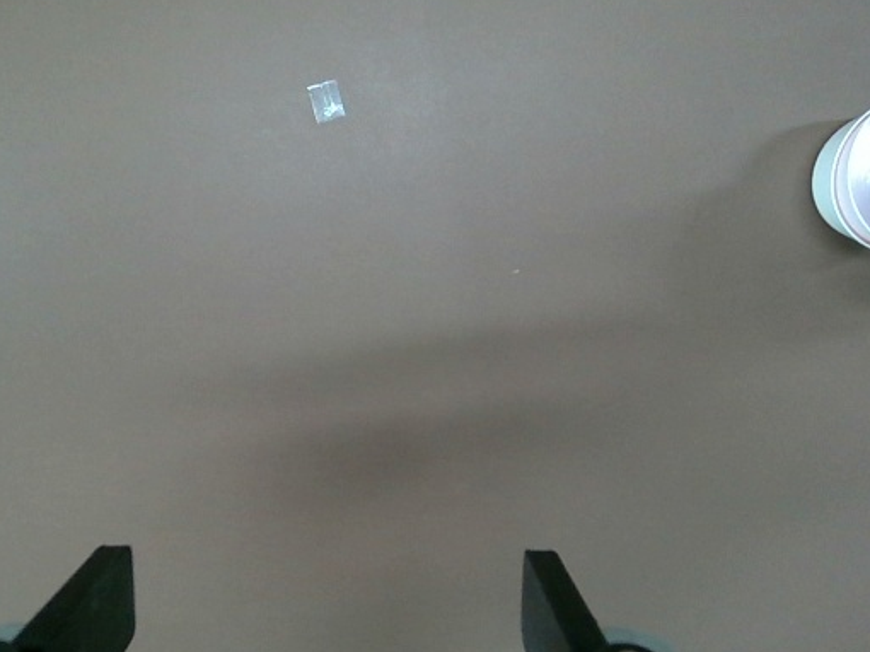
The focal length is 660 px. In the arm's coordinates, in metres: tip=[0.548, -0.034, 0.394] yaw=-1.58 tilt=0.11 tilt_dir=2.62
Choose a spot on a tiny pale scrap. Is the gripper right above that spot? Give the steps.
Tiny pale scrap: pixel (326, 101)
Going straight down, the gripper lands at: (385, 299)
Error right in the image ≈ -0.045 m
Error up in the image ≈ 0.162 m
Image right, in the arm's axes = (cos(yaw), sin(yaw)) = (cos(-1.58), sin(-1.58)) = (-0.009, -1.000)
Image up, in the arm's axes = (-sin(yaw), cos(yaw)) = (1.000, -0.009)
Move = error right × image right + error up × image up = -0.045 × (-0.009, -1.000) + 0.162 × (1.000, -0.009) = (0.162, 0.044) m
Goal = tip + move = (0.548, -0.034) + (0.162, 0.044) = (0.710, 0.010) m
Distance to move = √(0.162² + 0.044²) = 0.168 m
Lined up (within 0.02 m)? 0.168 ≥ 0.02, so no
